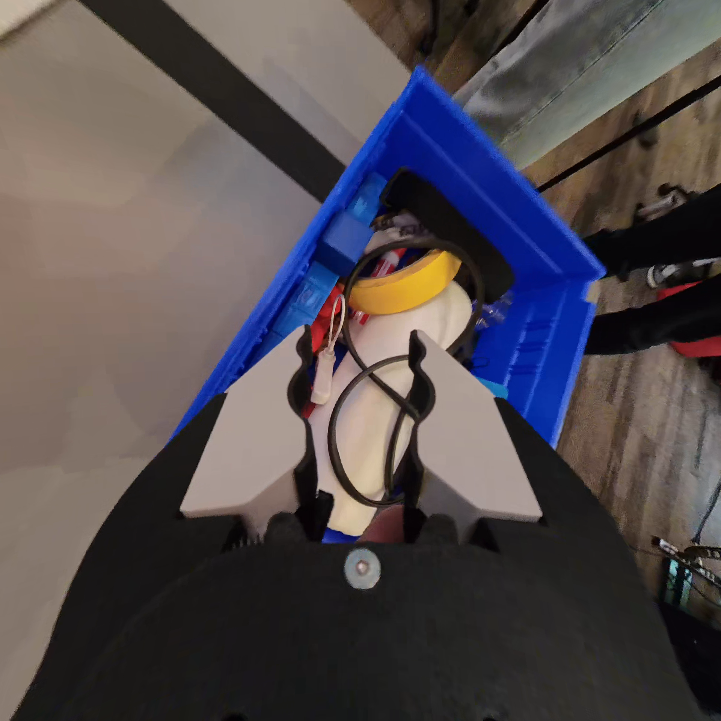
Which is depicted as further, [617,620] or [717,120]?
[717,120]

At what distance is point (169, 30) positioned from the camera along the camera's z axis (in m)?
0.227

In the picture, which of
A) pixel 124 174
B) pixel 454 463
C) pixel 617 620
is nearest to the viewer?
pixel 617 620

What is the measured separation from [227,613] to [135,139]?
0.293m

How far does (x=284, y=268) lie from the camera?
14.6 cm

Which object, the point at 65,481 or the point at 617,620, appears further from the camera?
the point at 65,481

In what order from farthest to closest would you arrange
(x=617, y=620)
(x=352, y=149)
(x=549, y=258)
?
(x=352, y=149) > (x=549, y=258) > (x=617, y=620)

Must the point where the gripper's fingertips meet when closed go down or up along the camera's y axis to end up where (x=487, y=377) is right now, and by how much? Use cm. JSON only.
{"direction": "down", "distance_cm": 3.1}

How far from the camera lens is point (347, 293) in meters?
0.203

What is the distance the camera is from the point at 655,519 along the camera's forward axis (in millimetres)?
1729

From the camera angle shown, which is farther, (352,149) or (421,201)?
(352,149)

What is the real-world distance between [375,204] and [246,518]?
21.2 centimetres

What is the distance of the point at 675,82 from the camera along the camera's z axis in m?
2.208

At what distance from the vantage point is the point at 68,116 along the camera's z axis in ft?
0.655

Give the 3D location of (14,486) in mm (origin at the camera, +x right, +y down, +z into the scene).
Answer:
(-203, 74, 178)

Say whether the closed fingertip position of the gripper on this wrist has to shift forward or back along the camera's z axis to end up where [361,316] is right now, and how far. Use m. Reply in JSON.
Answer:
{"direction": "forward", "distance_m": 0.098}

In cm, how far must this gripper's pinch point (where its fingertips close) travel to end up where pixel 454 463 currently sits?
9.2

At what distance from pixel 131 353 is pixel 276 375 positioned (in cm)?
16.5

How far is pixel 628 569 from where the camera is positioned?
2.10 inches

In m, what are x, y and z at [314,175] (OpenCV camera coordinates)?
(-0.040, -0.162, 0.266)

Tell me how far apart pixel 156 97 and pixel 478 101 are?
2.130ft

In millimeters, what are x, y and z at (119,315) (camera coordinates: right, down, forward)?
(-162, -30, 204)

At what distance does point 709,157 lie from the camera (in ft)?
7.750

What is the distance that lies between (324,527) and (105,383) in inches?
6.78

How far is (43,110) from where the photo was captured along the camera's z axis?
19.4 cm

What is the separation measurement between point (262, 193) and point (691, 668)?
2.655 m

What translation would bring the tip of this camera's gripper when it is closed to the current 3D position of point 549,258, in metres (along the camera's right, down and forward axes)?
(0.163, -0.073, 0.108)
